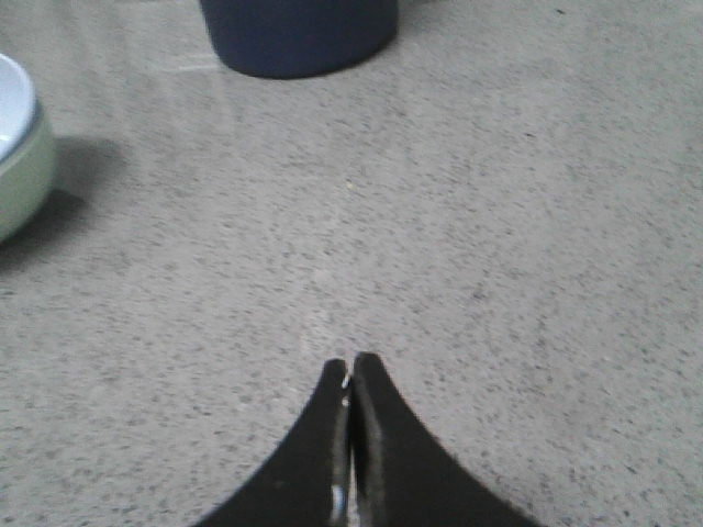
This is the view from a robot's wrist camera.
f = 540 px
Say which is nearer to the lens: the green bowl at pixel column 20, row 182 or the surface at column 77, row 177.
green bowl at pixel column 20, row 182
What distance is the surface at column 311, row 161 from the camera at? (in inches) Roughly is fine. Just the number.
13
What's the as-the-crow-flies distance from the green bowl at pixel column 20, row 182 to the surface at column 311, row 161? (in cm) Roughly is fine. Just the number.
16
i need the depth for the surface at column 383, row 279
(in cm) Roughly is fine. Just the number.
27
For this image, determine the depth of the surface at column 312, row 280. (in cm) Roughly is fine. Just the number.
28
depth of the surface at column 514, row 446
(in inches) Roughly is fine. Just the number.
8
